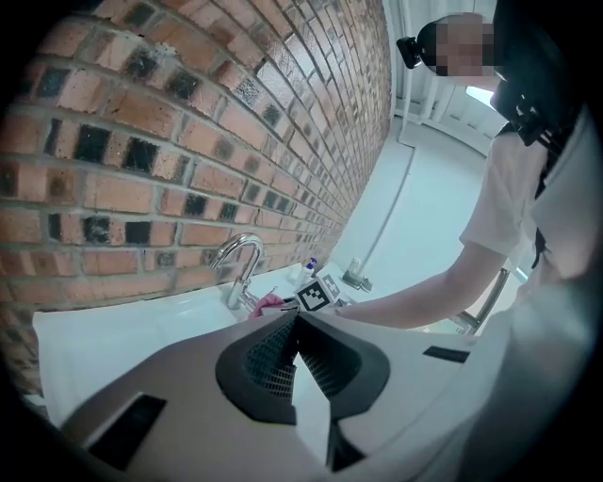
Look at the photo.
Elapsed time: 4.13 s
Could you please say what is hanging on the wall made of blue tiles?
The wall is actually reddish brick, not blue tiles.
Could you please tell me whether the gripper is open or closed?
The gripper's jaws look nearly closed, with their tips together or almost touching.
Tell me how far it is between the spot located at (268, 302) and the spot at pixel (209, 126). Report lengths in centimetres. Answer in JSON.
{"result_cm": 40.0}
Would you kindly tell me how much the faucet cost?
I'm sorry, but I can't tell the faucet's price from a photo.
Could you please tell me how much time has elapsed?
The elapsed time is 4.13 seconds.
